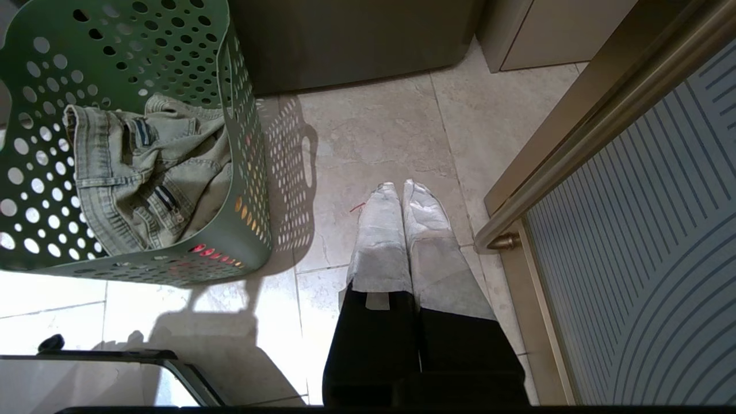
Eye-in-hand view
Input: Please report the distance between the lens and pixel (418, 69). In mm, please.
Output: 777 mm
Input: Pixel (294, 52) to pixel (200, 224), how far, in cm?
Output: 34.8 cm
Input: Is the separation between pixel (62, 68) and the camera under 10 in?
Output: nope
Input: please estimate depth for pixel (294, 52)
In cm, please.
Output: 67.1 cm
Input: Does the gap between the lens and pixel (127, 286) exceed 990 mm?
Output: nope
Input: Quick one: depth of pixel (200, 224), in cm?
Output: 58.9 cm
